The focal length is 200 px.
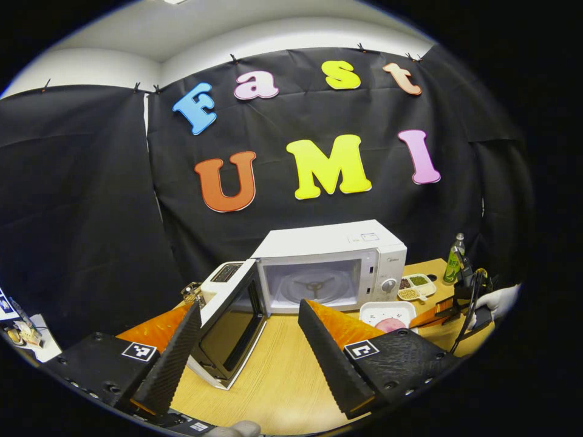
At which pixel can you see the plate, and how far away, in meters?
(386,312), 0.417 meters

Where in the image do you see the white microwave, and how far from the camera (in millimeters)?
[328, 261], 451 millimeters

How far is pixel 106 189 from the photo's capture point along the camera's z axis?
0.557 metres

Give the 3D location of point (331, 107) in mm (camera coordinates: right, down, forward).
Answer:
(214, -576, 750)

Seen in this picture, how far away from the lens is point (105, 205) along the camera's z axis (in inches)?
21.82

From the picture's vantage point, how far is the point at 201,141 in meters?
0.783

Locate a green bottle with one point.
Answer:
[452,259]

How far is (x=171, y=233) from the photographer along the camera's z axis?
2.740 feet

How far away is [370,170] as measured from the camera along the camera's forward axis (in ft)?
2.604

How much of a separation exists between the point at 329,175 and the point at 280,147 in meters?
0.253

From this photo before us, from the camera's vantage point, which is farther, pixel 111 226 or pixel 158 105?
pixel 158 105

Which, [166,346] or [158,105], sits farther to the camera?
[158,105]

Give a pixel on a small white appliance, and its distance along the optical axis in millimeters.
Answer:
(226, 273), 548 millimeters

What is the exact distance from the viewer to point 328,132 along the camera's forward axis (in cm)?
77.8

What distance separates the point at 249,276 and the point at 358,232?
13.30 inches

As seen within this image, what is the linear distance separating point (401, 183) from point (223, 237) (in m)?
0.861

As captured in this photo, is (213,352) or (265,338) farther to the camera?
(265,338)

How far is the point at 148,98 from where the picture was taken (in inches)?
27.96

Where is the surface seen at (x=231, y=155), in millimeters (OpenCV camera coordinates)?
(-260, -327, 798)

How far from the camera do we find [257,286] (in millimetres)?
470

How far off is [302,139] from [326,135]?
0.359 ft
